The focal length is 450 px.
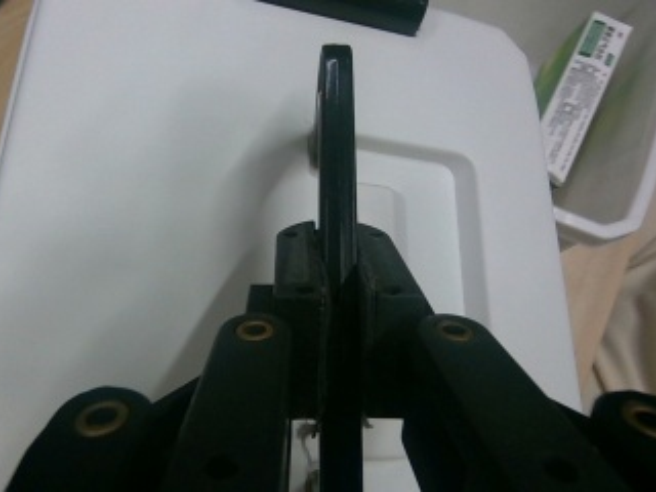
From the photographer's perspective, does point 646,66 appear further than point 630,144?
Yes

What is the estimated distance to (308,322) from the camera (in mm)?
80

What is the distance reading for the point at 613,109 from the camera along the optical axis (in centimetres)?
30.5

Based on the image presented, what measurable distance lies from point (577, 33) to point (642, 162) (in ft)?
0.446

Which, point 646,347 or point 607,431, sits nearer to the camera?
point 607,431

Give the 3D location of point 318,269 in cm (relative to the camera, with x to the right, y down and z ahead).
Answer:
(-0.2, 0.5, 9.1)

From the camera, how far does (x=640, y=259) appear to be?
0.431m

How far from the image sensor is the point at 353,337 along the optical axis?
0.090 metres

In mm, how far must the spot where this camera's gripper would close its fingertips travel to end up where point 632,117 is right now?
258

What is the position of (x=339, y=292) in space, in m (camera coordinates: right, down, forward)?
(0.002, 0.010, 0.093)

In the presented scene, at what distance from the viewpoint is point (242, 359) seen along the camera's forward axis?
0.066m

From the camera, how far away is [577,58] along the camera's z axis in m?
0.313

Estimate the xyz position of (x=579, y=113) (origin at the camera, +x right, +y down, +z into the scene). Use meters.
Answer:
(0.161, -0.085, 0.302)

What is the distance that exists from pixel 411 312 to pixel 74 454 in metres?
0.056

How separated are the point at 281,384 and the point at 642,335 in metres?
0.428

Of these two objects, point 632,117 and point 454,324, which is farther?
point 632,117

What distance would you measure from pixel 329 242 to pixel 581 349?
316 mm

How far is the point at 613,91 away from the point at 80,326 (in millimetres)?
352

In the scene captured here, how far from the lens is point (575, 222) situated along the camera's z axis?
0.745ft

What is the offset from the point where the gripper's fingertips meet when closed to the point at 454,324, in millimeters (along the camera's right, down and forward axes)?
(22, 6, -38)

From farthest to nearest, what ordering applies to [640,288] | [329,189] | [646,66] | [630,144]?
[640,288] → [646,66] → [630,144] → [329,189]

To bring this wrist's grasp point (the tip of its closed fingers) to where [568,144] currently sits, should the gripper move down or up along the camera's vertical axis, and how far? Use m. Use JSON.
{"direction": "up", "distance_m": 0.072}

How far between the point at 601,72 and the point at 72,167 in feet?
1.079

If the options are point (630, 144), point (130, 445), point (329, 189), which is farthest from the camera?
point (630, 144)

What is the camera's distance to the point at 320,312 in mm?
80

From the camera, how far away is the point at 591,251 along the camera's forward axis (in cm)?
37.0

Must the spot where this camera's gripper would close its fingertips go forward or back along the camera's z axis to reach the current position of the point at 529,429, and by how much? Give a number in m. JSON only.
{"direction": "back", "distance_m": 0.059}
